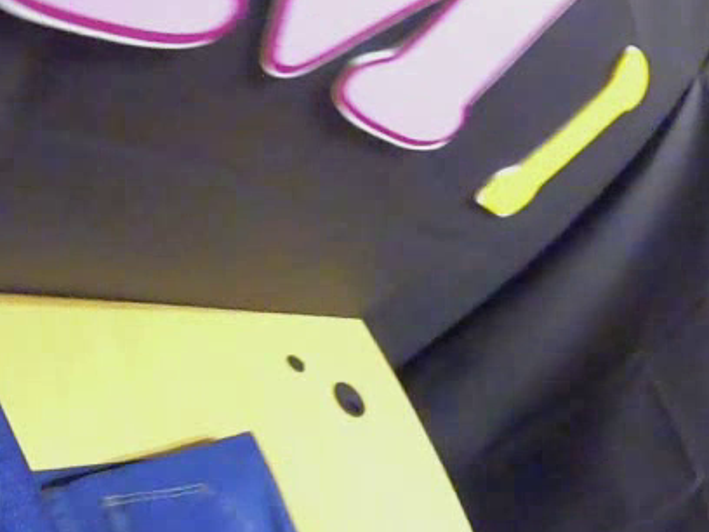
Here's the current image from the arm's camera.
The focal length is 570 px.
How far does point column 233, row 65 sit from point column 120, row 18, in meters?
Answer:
0.065 meters
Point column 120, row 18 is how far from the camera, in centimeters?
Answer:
18.2 centimeters
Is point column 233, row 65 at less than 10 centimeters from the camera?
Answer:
no
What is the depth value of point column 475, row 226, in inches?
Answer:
23.4 inches
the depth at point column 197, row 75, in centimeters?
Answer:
23.5 centimeters
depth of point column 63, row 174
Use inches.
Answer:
9.9 inches
